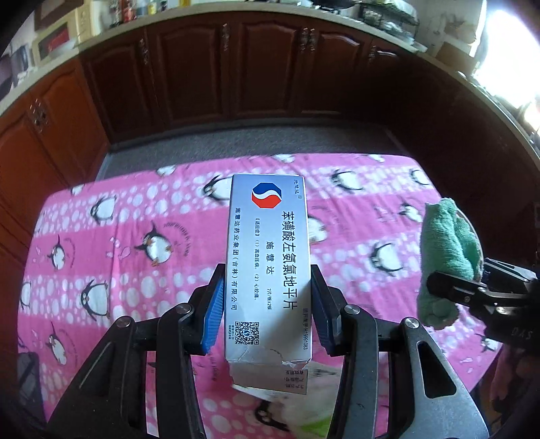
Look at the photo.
- i need the depth for the pink penguin-print cloth
- approx. 22.2 centimeters
- Ignore everything else; how wide is the torn medicine box?
- approx. 4.3 centimeters
- i need the depth for the torn medicine box
- approx. 10.5 centimeters
